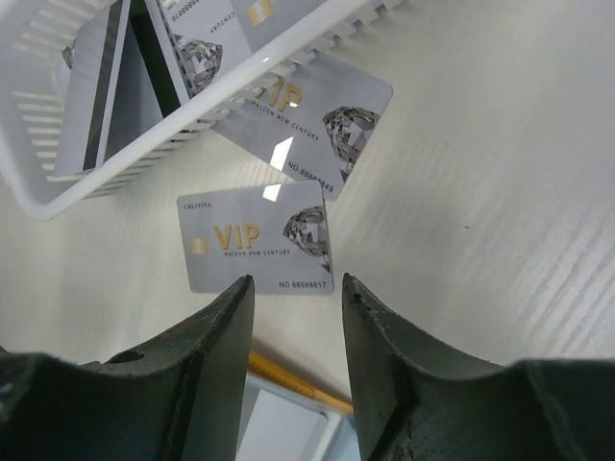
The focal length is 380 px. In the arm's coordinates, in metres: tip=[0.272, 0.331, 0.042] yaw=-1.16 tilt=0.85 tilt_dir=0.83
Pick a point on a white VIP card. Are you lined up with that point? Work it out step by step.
White VIP card: at (263, 232)
Going straight down, the gripper lands at: (324, 271)
Offset right in the picture ~ -0.031 m
Offset up in the picture ~ 0.017 m
Picture right, in the arm's axes = (cos(yaw), sin(yaw)) = (cos(-1.16), sin(-1.16)) = (0.399, -0.917)
Picture up, in the arm's axes = (-sin(yaw), cos(yaw)) = (0.917, 0.399)
Move = offset right * picture right + offset up * picture up = -0.031 * (0.399, -0.917) + 0.017 * (0.917, 0.399) = (0.003, 0.035) m
New position = tip + move = (0.272, 0.331) + (0.003, 0.035) = (0.275, 0.366) m
Length of the move = sqrt(0.003**2 + 0.035**2) = 0.035 m
Lined up (within 0.02 m)? 0.035 >= 0.02, so no
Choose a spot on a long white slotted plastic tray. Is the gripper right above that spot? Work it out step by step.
Long white slotted plastic tray: at (36, 29)
Going straight down, the gripper lands at: (324, 271)
Offset right in the picture ~ -0.150 m
Offset up in the picture ~ 0.120 m
Picture right, in the arm's axes = (cos(yaw), sin(yaw)) = (cos(-1.16), sin(-1.16)) = (0.399, -0.917)
Picture up, in the arm's axes = (-sin(yaw), cos(yaw)) = (0.917, 0.399)
Move = offset right * picture right + offset up * picture up = -0.150 * (0.399, -0.917) + 0.120 * (0.917, 0.399) = (0.050, 0.185) m
New position = tip + move = (0.272, 0.331) + (0.050, 0.185) = (0.322, 0.516) m
Length of the move = sqrt(0.050**2 + 0.185**2) = 0.192 m
Lined up (within 0.02 m)? 0.192 >= 0.02, so no
